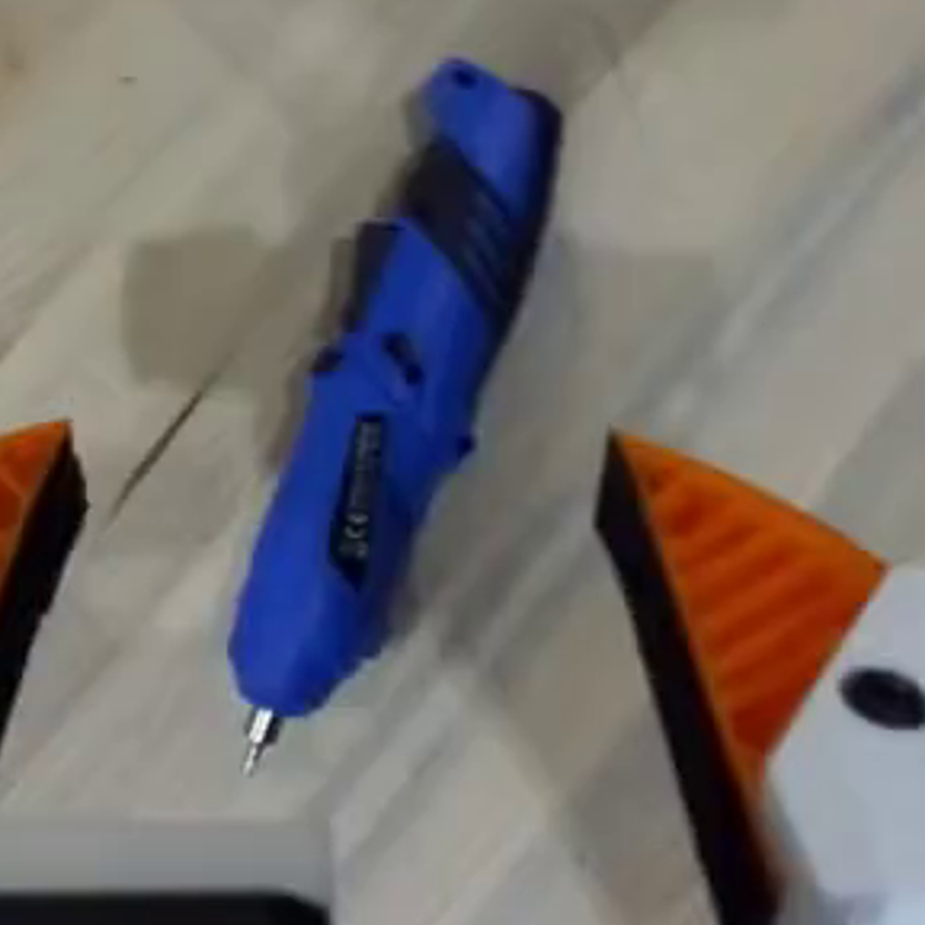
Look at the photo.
[request] how wide the blue screwdriver is?
[reply] around 0.05 metres
[request] At what distance from the camera does the blue screwdriver appear?
[reply] around 0.35 metres
[request] The blue screwdriver length?
[reply] around 0.21 metres
